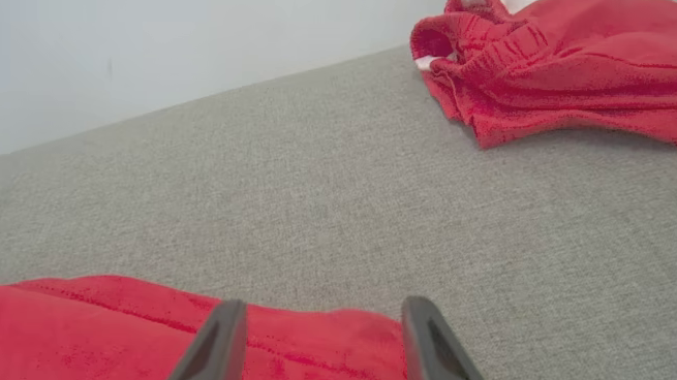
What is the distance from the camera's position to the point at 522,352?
169 mm

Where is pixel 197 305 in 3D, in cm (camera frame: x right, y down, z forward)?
(-5.7, 4.5, 19.8)

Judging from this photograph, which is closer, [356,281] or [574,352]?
[574,352]

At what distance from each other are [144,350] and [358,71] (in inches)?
11.41

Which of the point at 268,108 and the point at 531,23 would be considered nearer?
the point at 531,23

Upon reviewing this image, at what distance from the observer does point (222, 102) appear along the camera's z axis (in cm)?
40.9

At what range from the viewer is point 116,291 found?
0.675 ft

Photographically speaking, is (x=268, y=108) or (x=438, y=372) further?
(x=268, y=108)

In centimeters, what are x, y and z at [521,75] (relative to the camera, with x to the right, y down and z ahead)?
(8.8, -5.4, 25.8)

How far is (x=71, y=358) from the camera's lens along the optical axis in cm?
15.9

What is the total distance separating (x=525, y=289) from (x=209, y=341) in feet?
0.454

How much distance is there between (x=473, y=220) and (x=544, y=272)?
0.042m

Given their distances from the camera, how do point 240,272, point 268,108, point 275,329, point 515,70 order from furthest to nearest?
point 268,108 > point 515,70 > point 240,272 > point 275,329

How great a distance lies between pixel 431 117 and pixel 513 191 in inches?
3.39

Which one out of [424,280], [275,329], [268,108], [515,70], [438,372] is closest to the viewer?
[438,372]

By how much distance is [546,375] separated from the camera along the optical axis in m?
0.160

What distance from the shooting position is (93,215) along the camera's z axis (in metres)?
0.289

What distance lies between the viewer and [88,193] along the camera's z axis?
31.5 centimetres

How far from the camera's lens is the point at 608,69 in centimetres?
24.9

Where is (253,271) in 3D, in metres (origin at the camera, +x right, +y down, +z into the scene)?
(-0.038, 0.036, 0.224)

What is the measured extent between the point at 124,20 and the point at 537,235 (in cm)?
48.8

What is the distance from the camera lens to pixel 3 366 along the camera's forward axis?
0.157 metres

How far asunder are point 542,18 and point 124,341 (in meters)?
0.300
